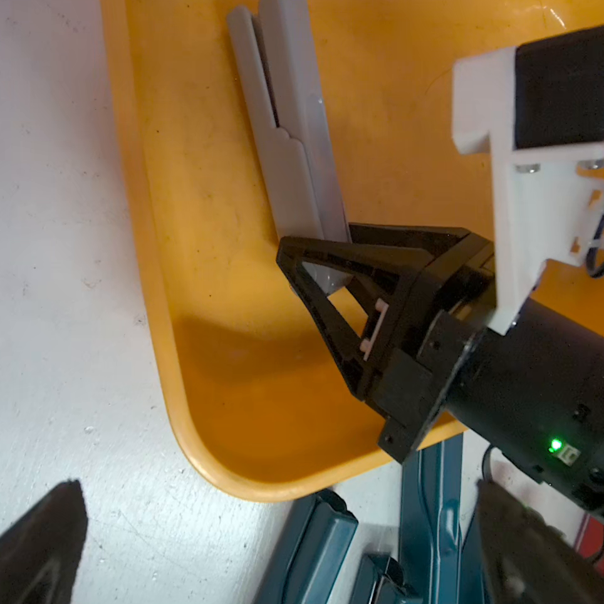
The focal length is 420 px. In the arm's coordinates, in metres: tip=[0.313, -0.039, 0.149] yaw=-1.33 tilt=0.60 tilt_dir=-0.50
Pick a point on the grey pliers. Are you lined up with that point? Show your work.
Grey pliers: at (282, 108)
Going straight down, the gripper lands at: (198, 409)
Gap right in the image: about 0.053 m
Gap up in the image: about 0.120 m
Image right, in the arm's axes = (cos(yaw), sin(yaw)) = (cos(-1.33), sin(-1.33)) = (0.238, -0.971)
Image up, in the arm's axes = (-sin(yaw), cos(yaw)) = (0.971, 0.238)
Move = gap right * image right + gap up * image up = 0.053 * (0.238, -0.971) + 0.120 * (0.971, 0.238) = (0.129, -0.023) m
New position = tip + move = (0.313, -0.039) + (0.129, -0.023) = (0.442, -0.062) m
Length of the move = sqrt(0.129^2 + (-0.023)^2) = 0.131 m
Lined up (within 0.02 m)? 0.131 >= 0.02, so no
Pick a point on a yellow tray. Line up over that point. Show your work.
Yellow tray: at (140, 225)
Going straight down, the gripper lands at: (198, 409)
Gap right in the image: about -0.021 m
Gap up in the image: about 0.063 m
Image right, in the arm's axes = (cos(yaw), sin(yaw)) = (cos(-1.33), sin(-1.33)) = (0.238, -0.971)
Image up, in the arm's axes = (-sin(yaw), cos(yaw)) = (0.971, 0.238)
Move = gap right * image right + gap up * image up = -0.021 * (0.238, -0.971) + 0.063 * (0.971, 0.238) = (0.056, 0.035) m
New position = tip + move = (0.313, -0.039) + (0.056, 0.035) = (0.369, -0.004) m
Length of the move = sqrt(0.056^2 + 0.035^2) = 0.066 m
Lined up already (within 0.02 m)? 0.066 >= 0.02, so no
